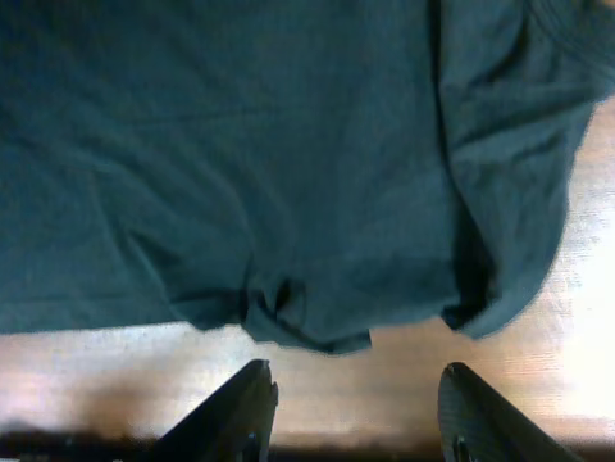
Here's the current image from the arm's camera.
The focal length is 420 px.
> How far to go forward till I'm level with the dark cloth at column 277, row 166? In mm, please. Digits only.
195
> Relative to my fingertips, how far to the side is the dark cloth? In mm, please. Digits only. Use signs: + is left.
52
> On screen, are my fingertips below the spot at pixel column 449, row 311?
yes
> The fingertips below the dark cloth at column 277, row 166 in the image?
yes
